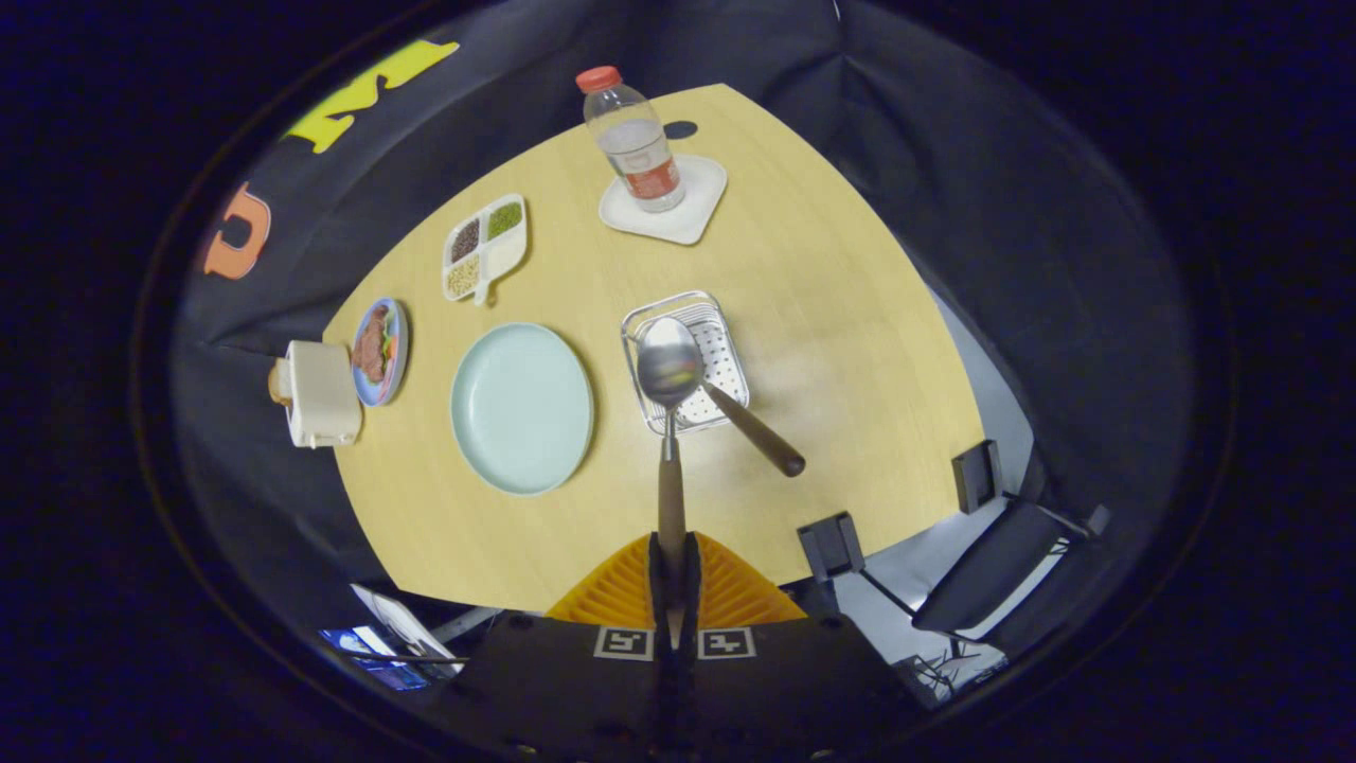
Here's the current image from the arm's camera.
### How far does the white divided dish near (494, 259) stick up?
20 mm

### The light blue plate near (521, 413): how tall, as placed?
19 mm

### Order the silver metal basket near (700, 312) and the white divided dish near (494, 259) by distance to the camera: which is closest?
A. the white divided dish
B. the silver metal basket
B

